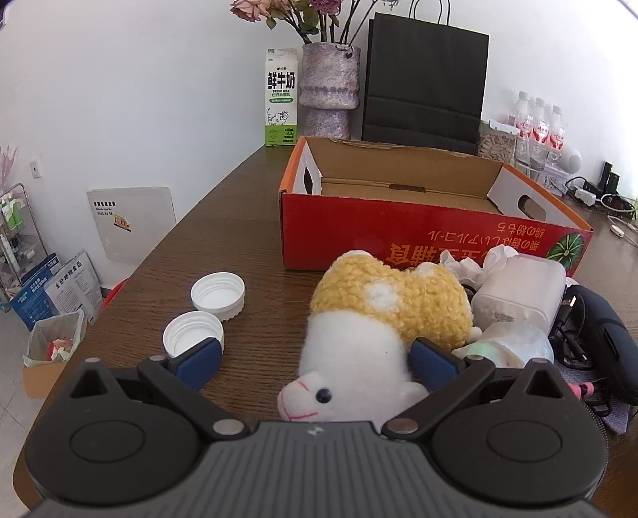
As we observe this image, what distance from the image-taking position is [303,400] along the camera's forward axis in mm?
118

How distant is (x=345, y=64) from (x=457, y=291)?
1.779ft

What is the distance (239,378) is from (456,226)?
0.195m

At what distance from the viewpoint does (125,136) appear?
2.437ft

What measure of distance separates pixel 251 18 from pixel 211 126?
0.376 metres

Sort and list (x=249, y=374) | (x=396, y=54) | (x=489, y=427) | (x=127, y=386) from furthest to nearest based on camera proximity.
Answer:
(x=396, y=54), (x=249, y=374), (x=127, y=386), (x=489, y=427)

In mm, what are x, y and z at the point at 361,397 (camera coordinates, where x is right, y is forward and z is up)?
(19, 116, -55)

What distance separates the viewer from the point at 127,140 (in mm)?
751

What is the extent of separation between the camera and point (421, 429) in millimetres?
58

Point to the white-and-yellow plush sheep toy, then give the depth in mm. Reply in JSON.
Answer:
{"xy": [371, 322], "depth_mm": 143}

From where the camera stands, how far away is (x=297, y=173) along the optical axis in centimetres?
27.6

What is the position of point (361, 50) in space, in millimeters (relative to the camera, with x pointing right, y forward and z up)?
(105, 553, 502)

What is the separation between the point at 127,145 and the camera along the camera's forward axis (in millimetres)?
761

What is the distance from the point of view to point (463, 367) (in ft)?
0.308

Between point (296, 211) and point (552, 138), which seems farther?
point (552, 138)

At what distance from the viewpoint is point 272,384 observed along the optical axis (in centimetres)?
16.8

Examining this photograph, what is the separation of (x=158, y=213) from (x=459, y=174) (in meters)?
0.897
